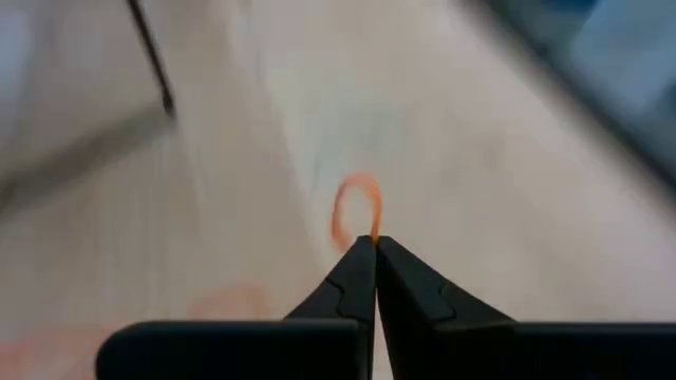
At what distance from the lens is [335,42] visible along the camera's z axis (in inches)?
14.24

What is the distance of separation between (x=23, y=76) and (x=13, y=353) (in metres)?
0.235

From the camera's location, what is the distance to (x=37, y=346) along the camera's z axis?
6.67 inches

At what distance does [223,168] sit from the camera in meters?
0.248

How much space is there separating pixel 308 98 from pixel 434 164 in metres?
0.124

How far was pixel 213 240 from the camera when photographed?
0.703 ft

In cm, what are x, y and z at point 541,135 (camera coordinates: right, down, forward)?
(18.5, -5.2, 30.9)

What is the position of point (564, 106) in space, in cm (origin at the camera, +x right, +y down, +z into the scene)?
(22.7, -8.7, 33.9)

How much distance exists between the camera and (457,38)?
395 millimetres

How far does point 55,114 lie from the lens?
0.262 meters

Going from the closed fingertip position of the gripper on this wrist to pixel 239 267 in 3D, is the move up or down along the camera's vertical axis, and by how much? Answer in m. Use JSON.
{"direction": "down", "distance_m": 0.027}

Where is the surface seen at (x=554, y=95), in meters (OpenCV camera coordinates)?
(0.222, -0.100, 0.348)

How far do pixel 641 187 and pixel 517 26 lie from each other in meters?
0.253

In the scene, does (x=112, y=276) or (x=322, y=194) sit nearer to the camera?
(x=112, y=276)

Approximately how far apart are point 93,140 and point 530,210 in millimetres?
332

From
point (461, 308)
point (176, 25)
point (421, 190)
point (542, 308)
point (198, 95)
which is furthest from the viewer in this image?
point (176, 25)

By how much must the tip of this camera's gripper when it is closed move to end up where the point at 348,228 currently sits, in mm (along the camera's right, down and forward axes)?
(-5, 6, 121)

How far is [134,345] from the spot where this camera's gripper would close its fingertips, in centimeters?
8.1

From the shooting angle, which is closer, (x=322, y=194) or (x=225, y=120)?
(x=322, y=194)

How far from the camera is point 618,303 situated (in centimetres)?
21.8

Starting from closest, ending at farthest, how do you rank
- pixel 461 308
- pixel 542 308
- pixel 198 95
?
pixel 461 308 < pixel 542 308 < pixel 198 95

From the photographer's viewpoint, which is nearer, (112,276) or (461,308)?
(461,308)

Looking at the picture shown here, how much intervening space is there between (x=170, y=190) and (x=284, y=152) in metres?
0.085

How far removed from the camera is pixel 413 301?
0.215 feet

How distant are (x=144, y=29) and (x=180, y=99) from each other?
63 millimetres

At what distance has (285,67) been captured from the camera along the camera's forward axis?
1.076 ft

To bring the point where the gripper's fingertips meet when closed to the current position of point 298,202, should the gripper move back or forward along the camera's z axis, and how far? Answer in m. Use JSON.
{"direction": "forward", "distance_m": 0.129}
